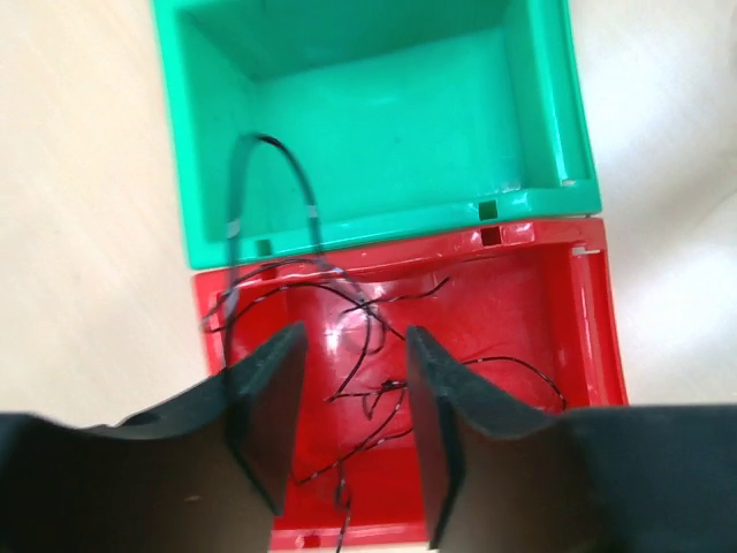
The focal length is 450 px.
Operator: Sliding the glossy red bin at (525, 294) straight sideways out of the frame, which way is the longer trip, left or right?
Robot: Left.
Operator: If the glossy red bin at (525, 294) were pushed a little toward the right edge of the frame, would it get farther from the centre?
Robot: Yes.
